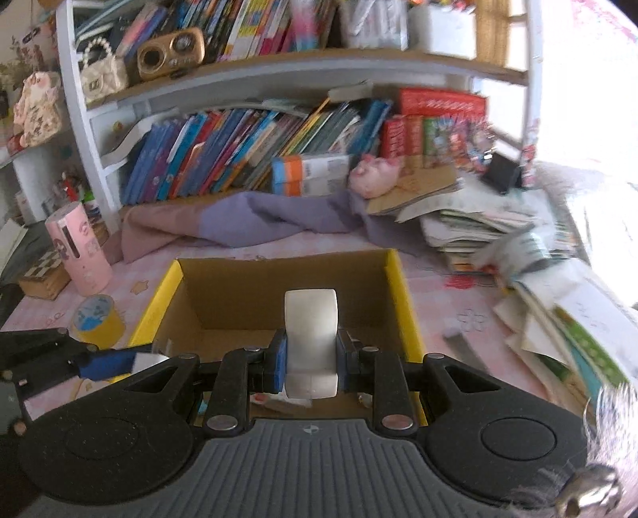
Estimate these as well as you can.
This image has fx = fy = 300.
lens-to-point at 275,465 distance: 43 millimetres
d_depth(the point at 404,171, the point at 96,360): 424 millimetres
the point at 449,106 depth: 527 millimetres
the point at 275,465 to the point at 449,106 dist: 689 millimetres
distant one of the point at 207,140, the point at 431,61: The point at 207,140
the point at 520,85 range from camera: 402 millimetres
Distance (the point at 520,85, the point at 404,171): 331 millimetres
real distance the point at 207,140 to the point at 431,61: 475 millimetres
